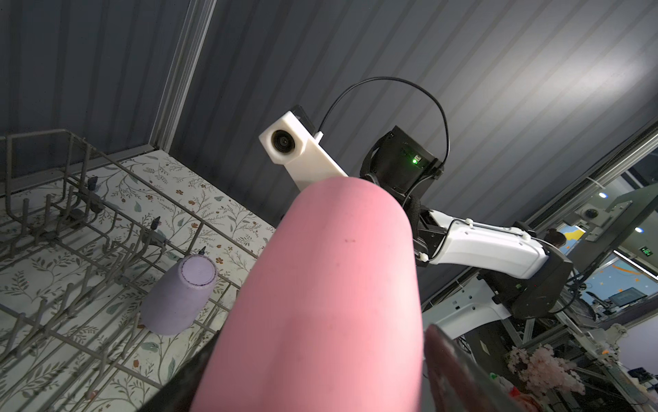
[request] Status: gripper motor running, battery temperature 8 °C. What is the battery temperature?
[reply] The battery temperature is 8 °C.
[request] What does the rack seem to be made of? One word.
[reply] Metal
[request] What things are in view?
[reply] A pink cup-like object, a purple cup, a wire rack, a white and black robot arm, a leaf-patterned surface and a grey ribbed wall are in view.
[request] what depth is the lavender cup at (182, 296) at
Use centimetres. Roughly is fine. Tell me briefly.
[reply] 30 cm or so.
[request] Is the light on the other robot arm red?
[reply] No, the light on the robot arm is green.
[request] In the actual world, the spot at pixel (143, 284) is how far from the lavender cup at (182, 296) (centimetres)? Roughly is fine. Tell me briefly.
[reply] Best guess: 17 cm.
